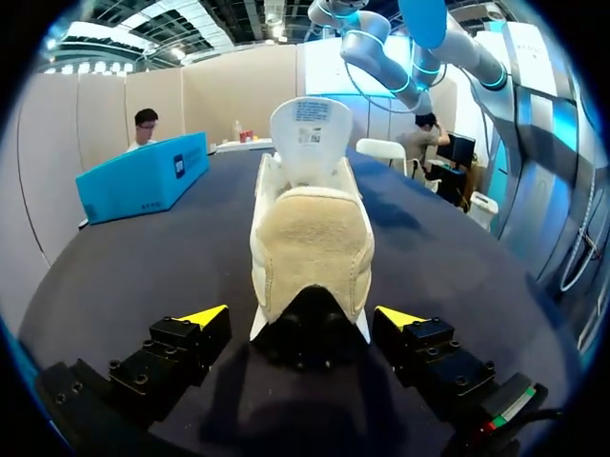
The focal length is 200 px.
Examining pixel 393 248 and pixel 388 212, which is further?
pixel 388 212

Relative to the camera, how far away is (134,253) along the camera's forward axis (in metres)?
0.230

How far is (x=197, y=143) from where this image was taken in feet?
1.694

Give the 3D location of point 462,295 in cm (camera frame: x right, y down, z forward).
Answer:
(18.2, 7.2, 16.9)

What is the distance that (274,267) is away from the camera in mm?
95

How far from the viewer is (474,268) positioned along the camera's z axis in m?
0.202

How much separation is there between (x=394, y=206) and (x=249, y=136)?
1796 mm

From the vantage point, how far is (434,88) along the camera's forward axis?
5.367 ft

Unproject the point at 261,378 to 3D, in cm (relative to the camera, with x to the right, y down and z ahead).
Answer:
(-3.0, 10.5, 11.6)

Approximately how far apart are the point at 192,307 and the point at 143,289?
0.080 m

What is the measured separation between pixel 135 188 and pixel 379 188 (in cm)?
54.6

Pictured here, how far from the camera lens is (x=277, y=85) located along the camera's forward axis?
1.805m

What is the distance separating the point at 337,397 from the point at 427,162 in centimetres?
271.8

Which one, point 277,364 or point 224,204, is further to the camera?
point 224,204

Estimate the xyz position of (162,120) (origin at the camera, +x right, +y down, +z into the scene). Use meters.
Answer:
(-1.720, -1.377, 1.725)

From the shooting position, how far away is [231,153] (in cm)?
87.3

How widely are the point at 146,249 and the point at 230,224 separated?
146 millimetres

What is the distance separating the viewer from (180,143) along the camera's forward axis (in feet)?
1.296

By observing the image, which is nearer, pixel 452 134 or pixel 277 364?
pixel 277 364

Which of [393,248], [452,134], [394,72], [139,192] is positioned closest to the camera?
[393,248]

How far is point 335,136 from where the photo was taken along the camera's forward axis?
0.594 ft

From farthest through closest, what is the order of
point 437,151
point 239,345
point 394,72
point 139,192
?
point 437,151, point 394,72, point 139,192, point 239,345

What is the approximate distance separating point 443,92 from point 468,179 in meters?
1.237
